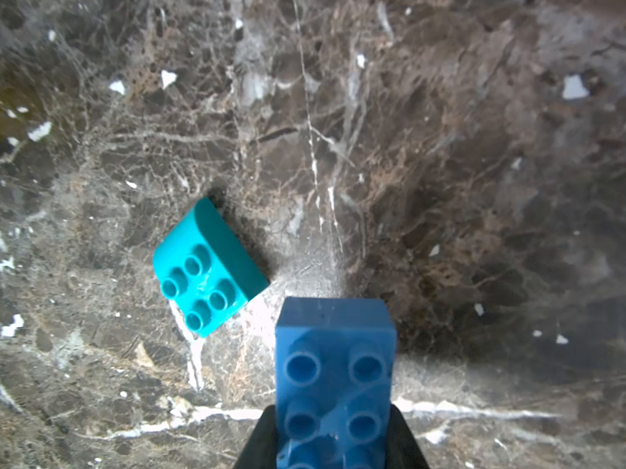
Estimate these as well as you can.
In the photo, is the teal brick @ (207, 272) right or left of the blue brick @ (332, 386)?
left
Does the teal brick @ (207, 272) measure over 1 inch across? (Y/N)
Y
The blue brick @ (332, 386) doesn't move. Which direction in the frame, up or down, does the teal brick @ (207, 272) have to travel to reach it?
down
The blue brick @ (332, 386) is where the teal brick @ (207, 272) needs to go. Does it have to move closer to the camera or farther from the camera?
closer
